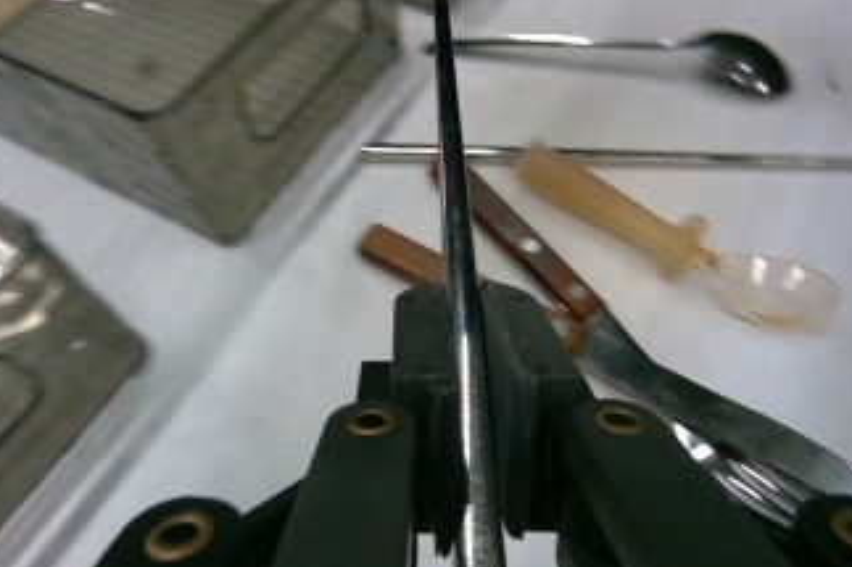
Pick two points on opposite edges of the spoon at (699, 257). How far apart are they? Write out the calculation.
True size ≈ 12.8 cm
Endpoints: (517, 172), (826, 316)
Apparent size = √((826 - 517)² + (316 - 172)²) = 341 px
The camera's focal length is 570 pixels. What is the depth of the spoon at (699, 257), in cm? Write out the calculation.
Depth = focal length × true size / apparent size = 570 × 12.8 / 341 = 21.4 cm
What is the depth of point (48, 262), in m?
0.171
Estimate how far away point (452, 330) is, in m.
0.095
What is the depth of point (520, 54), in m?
0.301
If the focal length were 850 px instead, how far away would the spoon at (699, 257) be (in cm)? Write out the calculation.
Depth = focal length × true size / apparent size = 850 × 12.8 / 341 = 31.9 cm
